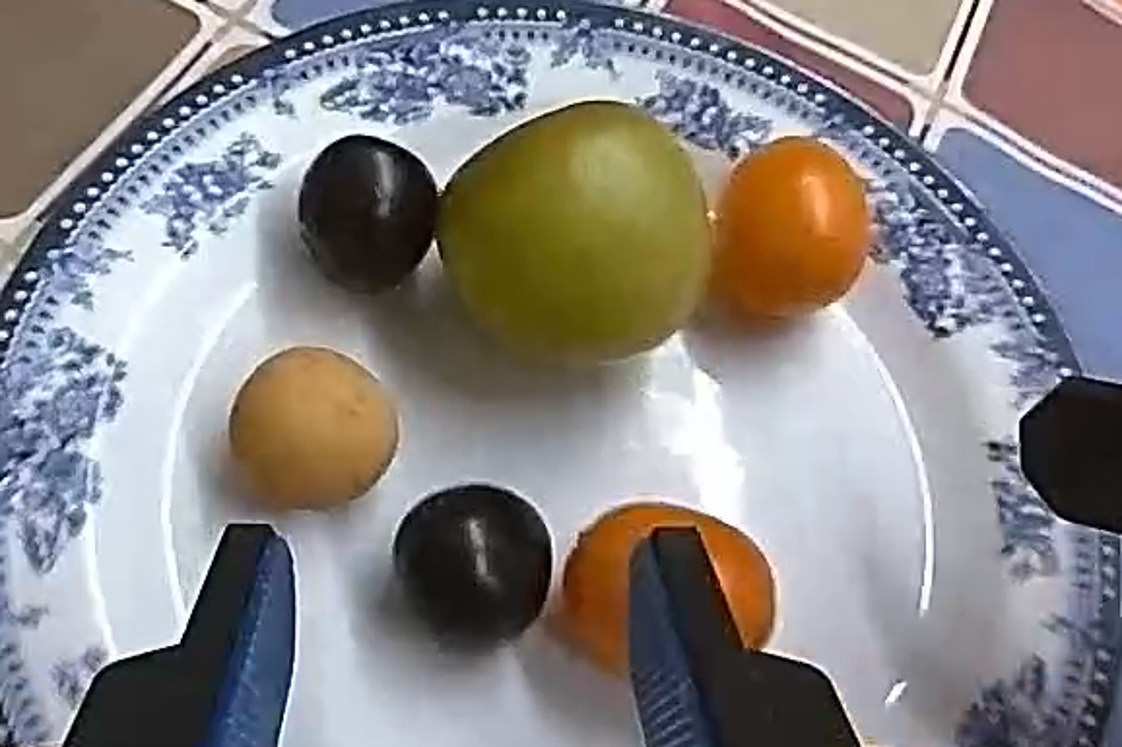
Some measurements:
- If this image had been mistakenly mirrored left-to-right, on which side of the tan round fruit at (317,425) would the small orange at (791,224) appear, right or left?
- left
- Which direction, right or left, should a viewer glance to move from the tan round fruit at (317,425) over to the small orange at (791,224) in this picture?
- right
